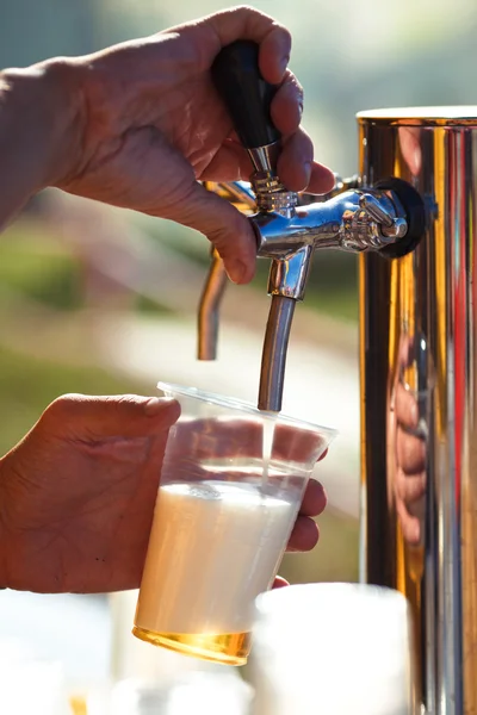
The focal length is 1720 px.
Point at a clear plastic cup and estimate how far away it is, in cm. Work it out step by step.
Position in the image: (221, 521)
Edge pixels: (185, 652), (252, 406)
Size in the image = √((252 - 185)² + (652 - 406)²) = 255 px
Real size ≈ 12.7 cm
Distance from the camera = focal length × real size / size in the image = 1720 × 12.7 / 255 = 85.7 cm
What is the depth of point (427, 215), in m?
0.93
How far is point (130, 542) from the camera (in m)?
1.06
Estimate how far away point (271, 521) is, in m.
0.86
